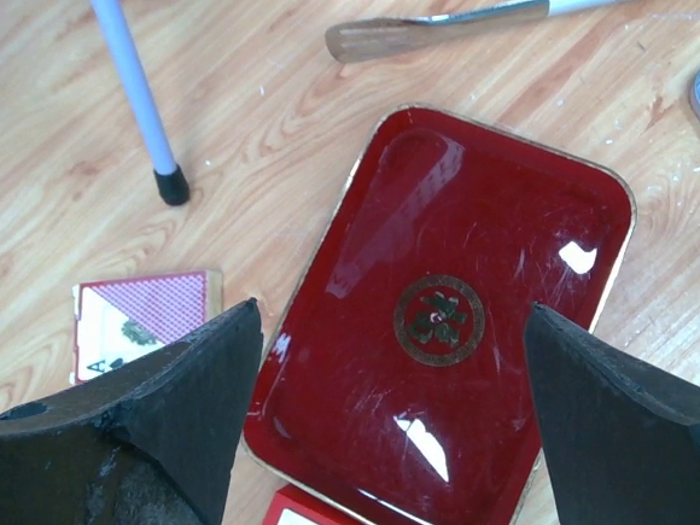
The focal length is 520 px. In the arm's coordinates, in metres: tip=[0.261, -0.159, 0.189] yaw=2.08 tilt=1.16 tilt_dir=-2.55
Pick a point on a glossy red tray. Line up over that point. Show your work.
Glossy red tray: pixel (482, 223)
Spot straight below the gripper: (444, 354)
Error right in the image ≈ 0.025 m
Error up in the image ≈ 0.080 m
Image right, in the arm's axes = (cos(yaw), sin(yaw)) = (cos(2.08), sin(2.08)) = (-0.487, 0.873)
Image up, in the arm's axes = (-sin(yaw), cos(yaw)) = (-0.873, -0.487)
Move = error right × image right + error up × image up = 0.025 × (-0.487, 0.873) + 0.080 × (-0.873, -0.487) = (-0.082, -0.017) m
Target = tip + move = (0.261, -0.159) + (-0.082, -0.017) = (0.179, -0.176) m
Distance to move = √((-0.082)² + (-0.017)²) = 0.084 m
Lined up to begin with (within 0.02 m)? 0.084 ≥ 0.02, so no
